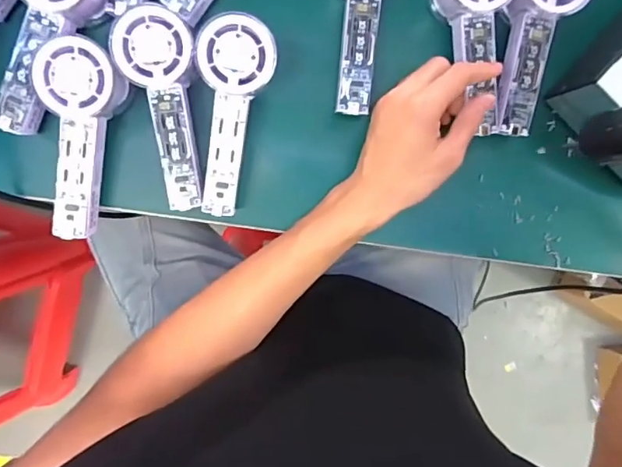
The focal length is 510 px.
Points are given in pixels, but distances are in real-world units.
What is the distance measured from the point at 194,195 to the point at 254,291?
90 millimetres

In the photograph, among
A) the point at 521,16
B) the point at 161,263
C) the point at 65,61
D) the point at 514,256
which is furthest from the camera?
the point at 161,263

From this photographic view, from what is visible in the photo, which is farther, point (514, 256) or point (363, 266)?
point (363, 266)

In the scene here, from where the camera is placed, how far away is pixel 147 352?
1.249ft

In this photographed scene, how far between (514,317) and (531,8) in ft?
3.281

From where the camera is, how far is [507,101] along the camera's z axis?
40.9cm

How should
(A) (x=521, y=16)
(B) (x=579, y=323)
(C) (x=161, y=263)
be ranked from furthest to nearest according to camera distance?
(B) (x=579, y=323)
(C) (x=161, y=263)
(A) (x=521, y=16)

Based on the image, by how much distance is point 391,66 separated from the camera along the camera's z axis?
0.512 metres

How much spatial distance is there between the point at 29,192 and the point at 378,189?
0.292 meters

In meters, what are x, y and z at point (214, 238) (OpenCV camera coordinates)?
(-0.121, 0.006, 0.641)

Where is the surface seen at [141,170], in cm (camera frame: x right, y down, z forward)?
(-14.6, -5.5, 44.1)

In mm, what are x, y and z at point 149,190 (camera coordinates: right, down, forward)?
(-140, -38, 446)

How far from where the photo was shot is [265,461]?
274 mm

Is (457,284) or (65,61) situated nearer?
(65,61)

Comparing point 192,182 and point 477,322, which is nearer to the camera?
point 192,182

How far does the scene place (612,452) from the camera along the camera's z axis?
0.380 metres

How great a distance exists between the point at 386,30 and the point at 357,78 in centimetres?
13.1

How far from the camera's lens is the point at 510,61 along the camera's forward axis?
16.08 inches

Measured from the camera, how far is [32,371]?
100.3cm

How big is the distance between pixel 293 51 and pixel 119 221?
30.4 cm

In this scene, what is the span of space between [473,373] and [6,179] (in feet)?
3.769

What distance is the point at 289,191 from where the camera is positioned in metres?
0.487

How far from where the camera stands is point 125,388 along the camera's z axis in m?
0.360
